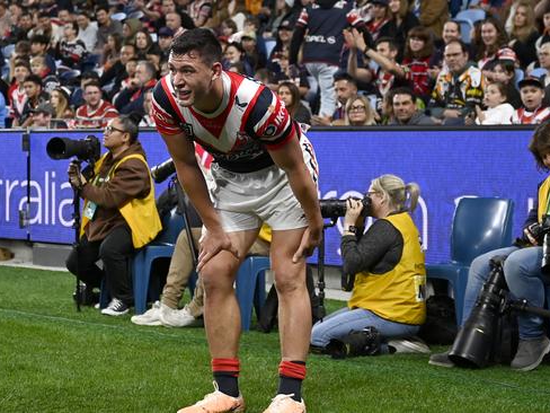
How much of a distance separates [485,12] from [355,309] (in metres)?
7.74

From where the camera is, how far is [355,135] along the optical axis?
10.7m

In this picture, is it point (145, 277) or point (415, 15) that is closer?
point (145, 277)

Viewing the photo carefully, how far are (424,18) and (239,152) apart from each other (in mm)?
9961

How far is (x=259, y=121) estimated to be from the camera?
5.23 metres

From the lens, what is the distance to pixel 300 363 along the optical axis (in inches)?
219

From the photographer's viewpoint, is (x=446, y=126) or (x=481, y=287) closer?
(x=481, y=287)

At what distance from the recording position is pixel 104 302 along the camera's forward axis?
9949 millimetres

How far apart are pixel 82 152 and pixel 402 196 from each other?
2.92 metres

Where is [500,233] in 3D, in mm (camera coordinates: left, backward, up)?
(-1527, -8187, -179)

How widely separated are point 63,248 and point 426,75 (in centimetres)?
438

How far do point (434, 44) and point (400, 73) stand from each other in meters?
0.85

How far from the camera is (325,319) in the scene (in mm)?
7795

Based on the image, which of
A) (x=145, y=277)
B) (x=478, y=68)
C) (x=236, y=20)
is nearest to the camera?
(x=145, y=277)

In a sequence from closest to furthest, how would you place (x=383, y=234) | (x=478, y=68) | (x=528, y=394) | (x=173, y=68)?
(x=173, y=68), (x=528, y=394), (x=383, y=234), (x=478, y=68)

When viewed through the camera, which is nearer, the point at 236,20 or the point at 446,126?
the point at 446,126

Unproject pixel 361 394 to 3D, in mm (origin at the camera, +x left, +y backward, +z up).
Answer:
(-442, -6232, -962)

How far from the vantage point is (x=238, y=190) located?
18.7ft

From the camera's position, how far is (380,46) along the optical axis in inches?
538

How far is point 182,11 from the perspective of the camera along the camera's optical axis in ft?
62.5

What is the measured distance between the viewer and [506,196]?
9562 mm

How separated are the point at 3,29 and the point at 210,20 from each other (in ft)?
19.9

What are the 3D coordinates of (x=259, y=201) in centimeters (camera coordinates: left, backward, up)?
(7, -566, 2)
